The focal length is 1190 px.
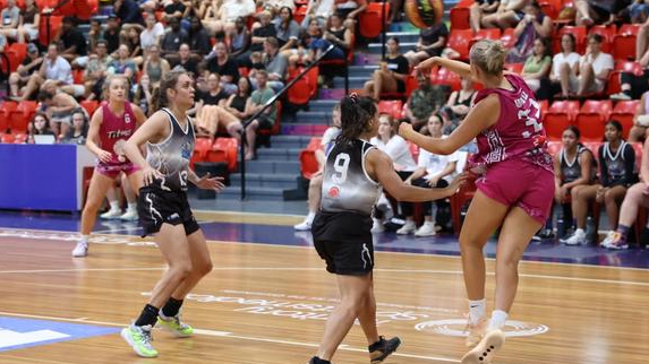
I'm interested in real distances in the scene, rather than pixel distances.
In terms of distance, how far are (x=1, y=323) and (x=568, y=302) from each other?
464 cm

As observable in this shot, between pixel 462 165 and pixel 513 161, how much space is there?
7895mm

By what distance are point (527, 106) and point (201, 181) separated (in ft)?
7.63

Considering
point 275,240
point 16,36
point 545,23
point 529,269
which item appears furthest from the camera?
point 16,36

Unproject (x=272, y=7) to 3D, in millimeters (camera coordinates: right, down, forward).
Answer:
(-958, -3217, 21944)

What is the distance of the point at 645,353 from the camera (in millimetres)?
7878

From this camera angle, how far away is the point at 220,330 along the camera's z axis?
8714mm

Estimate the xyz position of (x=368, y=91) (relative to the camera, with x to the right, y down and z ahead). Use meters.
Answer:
(0.70, -1.44, 18.83)

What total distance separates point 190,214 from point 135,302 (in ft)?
6.49

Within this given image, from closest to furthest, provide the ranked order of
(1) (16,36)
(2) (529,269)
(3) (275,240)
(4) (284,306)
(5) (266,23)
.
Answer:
(4) (284,306) → (2) (529,269) → (3) (275,240) → (5) (266,23) → (1) (16,36)

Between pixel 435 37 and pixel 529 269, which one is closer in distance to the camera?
pixel 529 269

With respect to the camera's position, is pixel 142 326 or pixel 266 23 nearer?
pixel 142 326

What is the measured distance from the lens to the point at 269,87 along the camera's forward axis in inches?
782

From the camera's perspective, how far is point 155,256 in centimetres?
1338

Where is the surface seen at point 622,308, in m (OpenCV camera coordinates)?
(2.45, 1.04, 9.83)

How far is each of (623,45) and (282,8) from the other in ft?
20.8

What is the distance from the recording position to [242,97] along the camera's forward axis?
19931mm

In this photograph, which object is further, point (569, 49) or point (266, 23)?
point (266, 23)

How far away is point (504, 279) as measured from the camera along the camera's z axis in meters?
7.08

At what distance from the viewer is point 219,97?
2021 cm

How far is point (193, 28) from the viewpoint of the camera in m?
22.0

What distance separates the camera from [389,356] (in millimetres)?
7738

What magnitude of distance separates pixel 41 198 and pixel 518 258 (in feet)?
41.7
